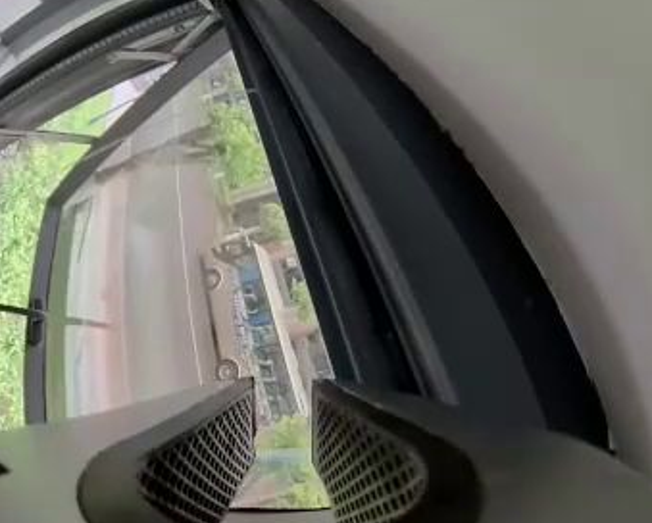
Q1. distance from camera to point x=212, y=456? Report lengths in centimeters.
A1. 7.6cm

Q2. Quick one: point x=47, y=398 or point x=45, y=79, which is farther out from the camera?
A2. Point x=47, y=398

Q3. What's the depth of point x=322, y=14 in this frame? Report lengths in centimeters.
A3. 35.5cm

Q4. Hey, which is nearer the camera, point x=158, y=433 or point x=175, y=91?
A4. Point x=158, y=433

Q5. Estimate, in the real 3D scene, the distance from point x=158, y=433 to point x=47, y=398. Report lengths in centimeters.
A5. 71.1cm

Q6. How far away does point x=62, y=122 sit from the point where this was shot? Report lengths in centimeters.
A6. 46.5cm

